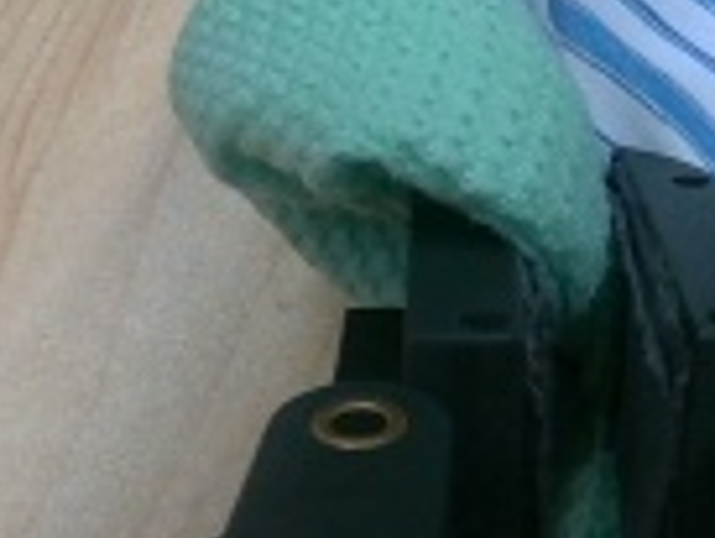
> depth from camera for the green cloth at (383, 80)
Approx. 9.2 cm.
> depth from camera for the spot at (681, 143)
Approx. 11.6 cm.
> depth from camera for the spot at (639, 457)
Approx. 8.8 cm.
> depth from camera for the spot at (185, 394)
Approx. 13.4 cm.
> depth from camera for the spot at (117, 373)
Approx. 13.5 cm.
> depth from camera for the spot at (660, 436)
Approx. 8.1 cm.
